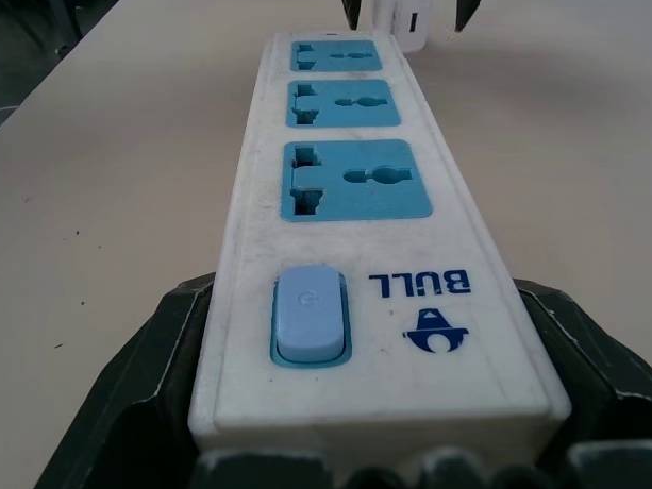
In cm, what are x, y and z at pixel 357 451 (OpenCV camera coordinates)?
(0.5, 3.1, 6.2)

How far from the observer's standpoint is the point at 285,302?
6.8cm

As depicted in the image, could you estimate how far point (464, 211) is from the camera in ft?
0.296

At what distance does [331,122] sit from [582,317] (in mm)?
81

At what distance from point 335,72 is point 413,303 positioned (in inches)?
4.16

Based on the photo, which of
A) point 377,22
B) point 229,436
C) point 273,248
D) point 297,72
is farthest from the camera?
point 377,22

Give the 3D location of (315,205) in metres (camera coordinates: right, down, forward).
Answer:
(-0.002, -0.009, 0.098)

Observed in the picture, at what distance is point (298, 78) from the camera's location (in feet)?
0.483

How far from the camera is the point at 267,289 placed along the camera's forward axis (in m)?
0.074

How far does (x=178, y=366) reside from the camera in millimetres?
62

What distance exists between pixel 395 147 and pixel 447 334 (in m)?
0.059

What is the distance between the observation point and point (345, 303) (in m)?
0.071

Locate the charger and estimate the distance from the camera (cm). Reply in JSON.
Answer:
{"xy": [404, 11], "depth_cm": 26.0}

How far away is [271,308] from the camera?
0.232ft

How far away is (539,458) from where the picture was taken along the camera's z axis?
6.6 centimetres

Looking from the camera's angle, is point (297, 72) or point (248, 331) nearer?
point (248, 331)

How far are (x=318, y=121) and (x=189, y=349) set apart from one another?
3.09 inches
